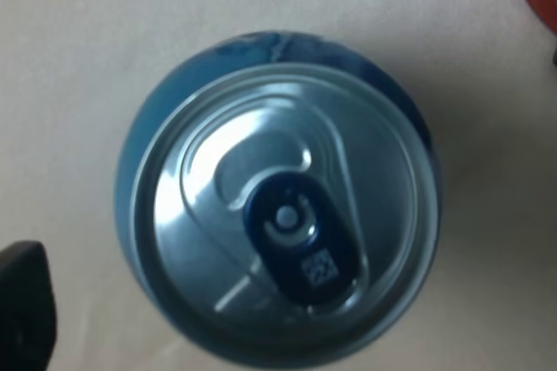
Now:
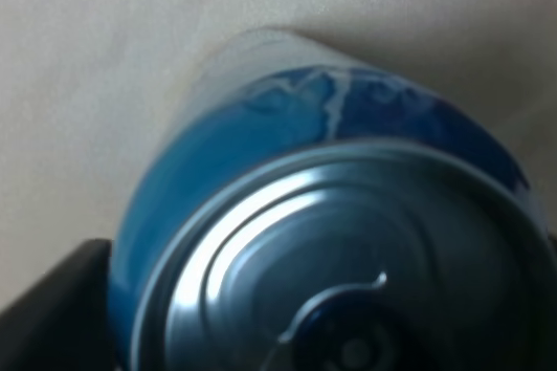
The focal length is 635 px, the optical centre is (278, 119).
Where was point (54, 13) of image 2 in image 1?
[76, 31]
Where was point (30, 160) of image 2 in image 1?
[49, 158]
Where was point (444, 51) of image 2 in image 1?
[410, 71]
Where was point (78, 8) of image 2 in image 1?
[96, 28]
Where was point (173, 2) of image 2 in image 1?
[177, 24]
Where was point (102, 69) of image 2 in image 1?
[114, 80]
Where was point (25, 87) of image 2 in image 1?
[48, 94]
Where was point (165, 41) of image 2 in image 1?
[169, 57]
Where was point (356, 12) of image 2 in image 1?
[333, 35]
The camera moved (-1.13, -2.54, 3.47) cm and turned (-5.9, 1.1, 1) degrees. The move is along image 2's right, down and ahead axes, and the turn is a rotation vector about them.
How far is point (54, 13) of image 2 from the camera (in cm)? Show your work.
Same point in image 1: (76, 31)
Lens distortion: small
Corrected for the turn = (76, 31) rotated by (5.9, -1.1, -1) degrees = (56, -34)
Disparity in y = -34 - 13 = -47 px
Pixels from centre = -34 - 119 = -153 px
Depth = (focal length * move down - pixels from centre * move ahead) / disparity = (635 * (-2.54) - (-153) * 3.47) / (-47) = (-1612.9 - (-530.91)) / (-47) = -1081.99 / (-47) = 23.0 cm
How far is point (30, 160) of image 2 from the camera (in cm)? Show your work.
Same point in image 1: (49, 158)
Lens distortion: small
Corrected for the turn = (49, 158) rotated by (5.9, -1.1, -1) degrees = (36, 97)
Disparity in y = 97 - 160 = -63 px
Pixels from centre = 97 - 119 = -22 px
Depth = (focal length * move down - pixels from centre * move ahead) / disparity = (635 * (-2.54) - (-22) * 3.47) / (-63) = (-1612.9 - (-76.34)) / (-63) = -1536.56 / (-63) = 24.4 cm
